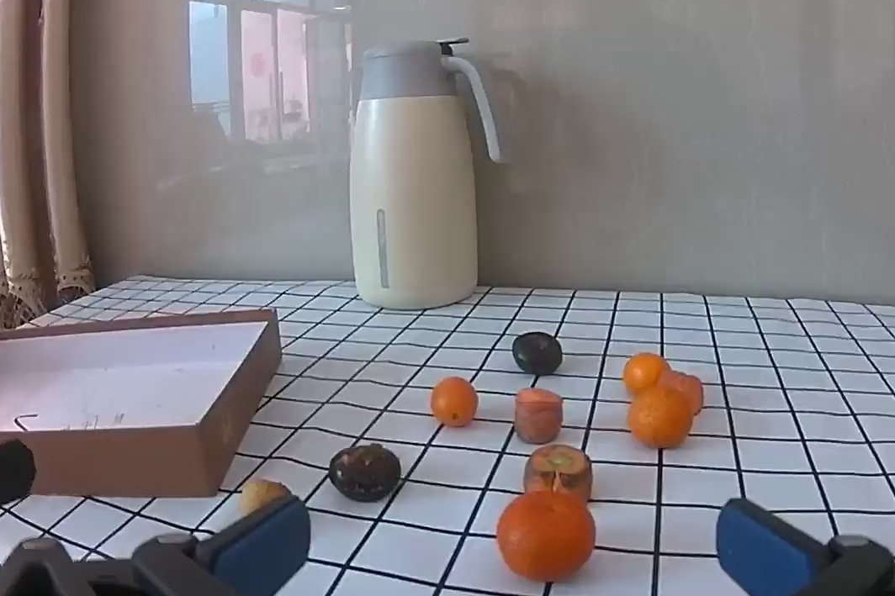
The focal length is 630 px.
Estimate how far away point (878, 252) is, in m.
0.617
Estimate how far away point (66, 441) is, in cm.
29.8
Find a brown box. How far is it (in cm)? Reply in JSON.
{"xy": [145, 406], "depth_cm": 42.5}
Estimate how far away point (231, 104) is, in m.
0.714
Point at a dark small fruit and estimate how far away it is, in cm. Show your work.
Pixel: (365, 474)
Edges: (328, 472), (400, 472)
Size in the image = 400 - 328 = 72 px
True size ≈ 4.0 cm
Distance = focal length * true size / size in the image = 630 * 4.0 / 72 = 35.0 cm
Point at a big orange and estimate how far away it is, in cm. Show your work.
Pixel: (548, 531)
Edges: (496, 536), (595, 536)
Size in the image = 595 - 496 = 99 px
True size ≈ 4.2 cm
Distance = focal length * true size / size in the image = 630 * 4.2 / 99 = 26.7 cm
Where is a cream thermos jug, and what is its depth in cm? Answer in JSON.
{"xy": [412, 171], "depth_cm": 58.5}
